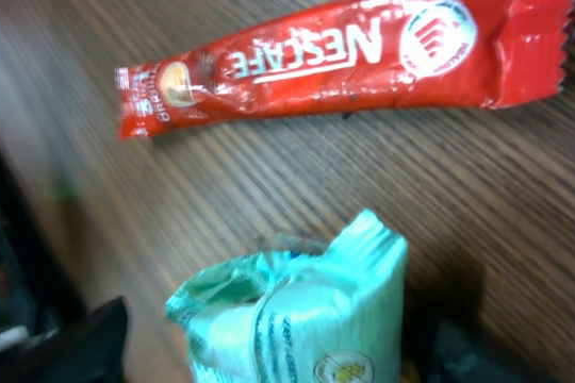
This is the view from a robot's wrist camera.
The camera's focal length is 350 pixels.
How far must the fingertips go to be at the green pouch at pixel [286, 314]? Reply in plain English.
The Euclidean distance from the gripper fingertips to the green pouch at pixel [286, 314] is 2.1 centimeters.
